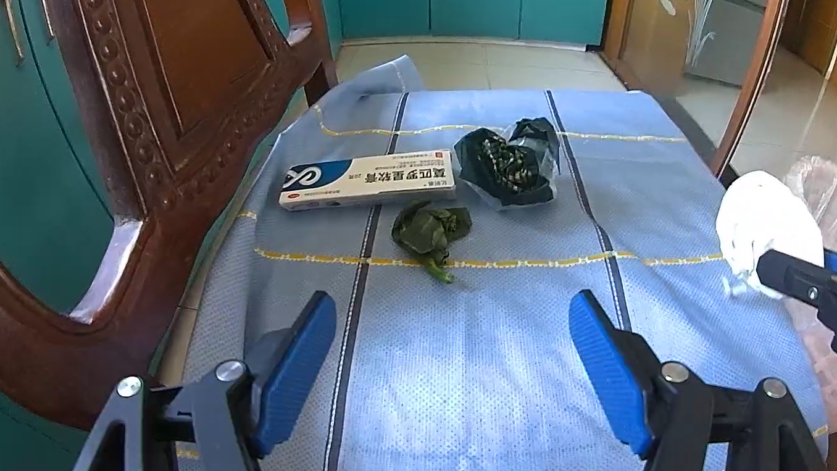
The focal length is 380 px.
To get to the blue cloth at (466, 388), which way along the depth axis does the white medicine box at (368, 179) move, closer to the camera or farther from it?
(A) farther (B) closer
B
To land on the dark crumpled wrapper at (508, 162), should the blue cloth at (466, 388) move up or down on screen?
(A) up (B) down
A
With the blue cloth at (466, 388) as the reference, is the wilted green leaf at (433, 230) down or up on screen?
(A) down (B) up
B
